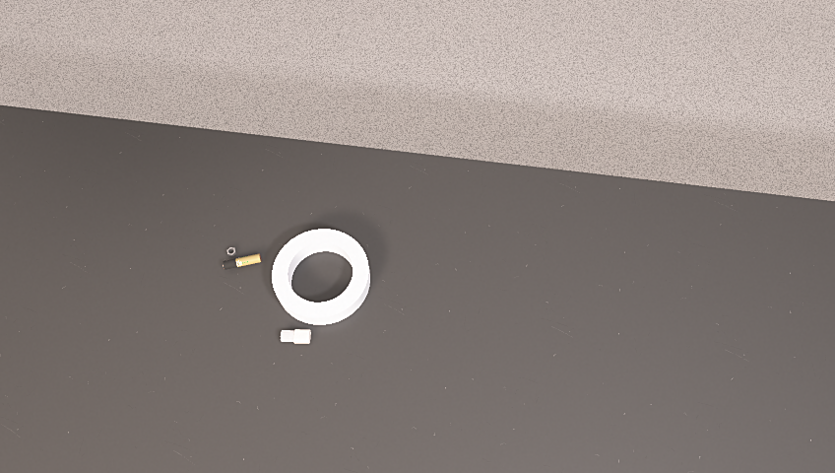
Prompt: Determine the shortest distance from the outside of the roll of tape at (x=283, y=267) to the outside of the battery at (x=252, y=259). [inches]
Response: 0.9

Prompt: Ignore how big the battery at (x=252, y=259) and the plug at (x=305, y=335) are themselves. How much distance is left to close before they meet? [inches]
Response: 3.7

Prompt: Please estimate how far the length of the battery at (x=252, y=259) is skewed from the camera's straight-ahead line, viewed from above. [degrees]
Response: 78

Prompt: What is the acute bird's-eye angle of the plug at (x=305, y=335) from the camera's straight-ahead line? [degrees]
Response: 87

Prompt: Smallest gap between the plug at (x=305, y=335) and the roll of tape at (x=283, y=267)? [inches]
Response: 0.4

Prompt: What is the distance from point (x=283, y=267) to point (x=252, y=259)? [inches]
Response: 1.8

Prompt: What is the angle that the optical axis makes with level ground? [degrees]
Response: 63

